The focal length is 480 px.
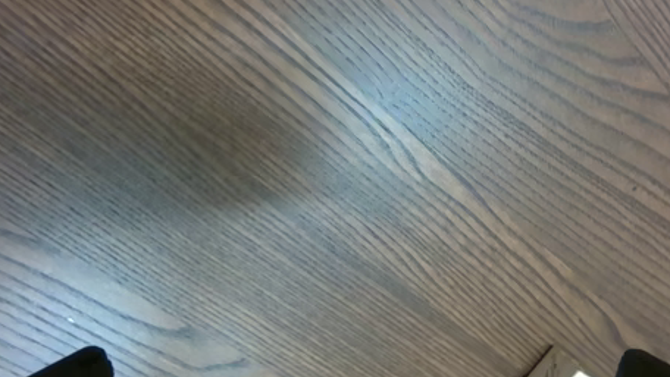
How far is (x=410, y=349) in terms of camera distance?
0.298 meters

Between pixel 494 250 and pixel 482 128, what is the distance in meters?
0.077

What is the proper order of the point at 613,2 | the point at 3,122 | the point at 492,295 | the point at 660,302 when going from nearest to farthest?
the point at 3,122 → the point at 613,2 → the point at 492,295 → the point at 660,302

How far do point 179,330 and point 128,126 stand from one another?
0.378 ft

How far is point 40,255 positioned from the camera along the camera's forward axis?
24.6 centimetres

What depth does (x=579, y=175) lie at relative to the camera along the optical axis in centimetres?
28.6

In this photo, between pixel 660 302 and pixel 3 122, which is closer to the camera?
pixel 3 122

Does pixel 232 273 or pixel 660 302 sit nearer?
pixel 232 273

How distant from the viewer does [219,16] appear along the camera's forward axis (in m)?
0.232

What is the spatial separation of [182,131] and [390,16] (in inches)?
4.69

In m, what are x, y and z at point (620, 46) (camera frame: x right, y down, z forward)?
(0.165, -0.082, 0.268)

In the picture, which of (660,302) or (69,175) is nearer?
(69,175)

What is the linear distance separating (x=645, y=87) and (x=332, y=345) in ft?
0.802

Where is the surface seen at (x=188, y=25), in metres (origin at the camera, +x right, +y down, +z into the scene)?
(-0.069, -0.077, 0.231)

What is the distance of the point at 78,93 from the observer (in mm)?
230

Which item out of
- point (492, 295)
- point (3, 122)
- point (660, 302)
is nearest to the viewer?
point (3, 122)

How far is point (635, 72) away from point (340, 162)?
183 mm

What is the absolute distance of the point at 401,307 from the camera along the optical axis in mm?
289

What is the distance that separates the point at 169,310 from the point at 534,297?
0.225 meters

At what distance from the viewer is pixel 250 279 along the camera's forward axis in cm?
26.8

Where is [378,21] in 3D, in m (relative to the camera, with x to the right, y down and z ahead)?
(0.022, -0.085, 0.244)

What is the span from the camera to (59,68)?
0.226m

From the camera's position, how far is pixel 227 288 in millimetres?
267
